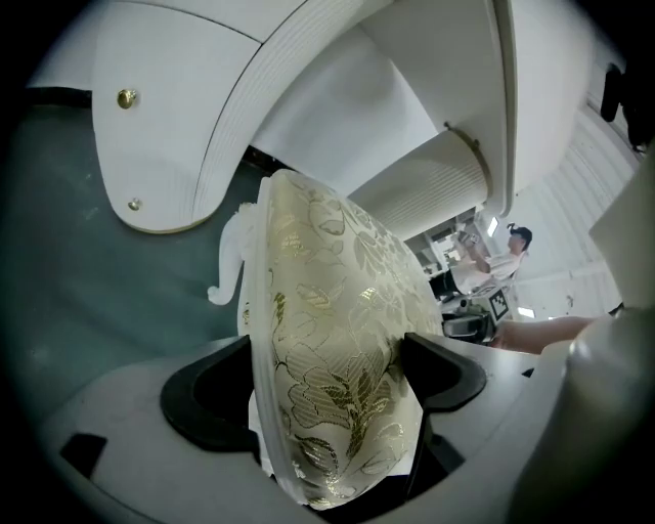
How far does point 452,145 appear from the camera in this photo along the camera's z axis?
293 mm

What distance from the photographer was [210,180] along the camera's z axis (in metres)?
0.243

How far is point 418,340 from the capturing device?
8.7cm

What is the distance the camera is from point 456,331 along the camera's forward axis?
0.209 meters

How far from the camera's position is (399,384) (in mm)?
96

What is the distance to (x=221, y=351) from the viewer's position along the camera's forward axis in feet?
0.214
